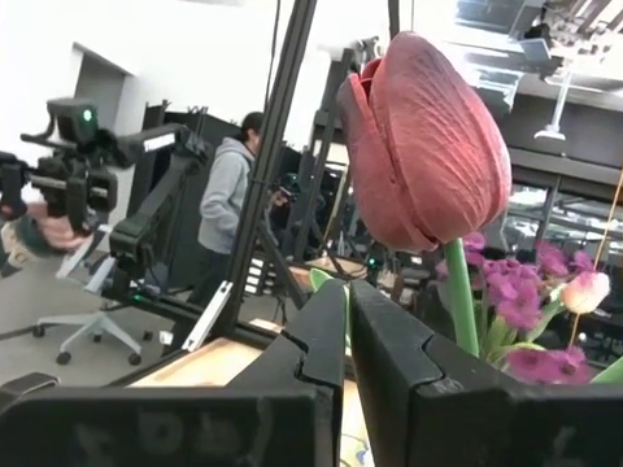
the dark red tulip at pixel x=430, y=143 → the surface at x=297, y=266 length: 190.3 cm
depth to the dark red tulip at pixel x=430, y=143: 8.5 cm
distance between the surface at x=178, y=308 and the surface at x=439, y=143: 86.3 cm
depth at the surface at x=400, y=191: 8.8 cm
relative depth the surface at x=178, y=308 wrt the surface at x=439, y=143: 79.0 cm
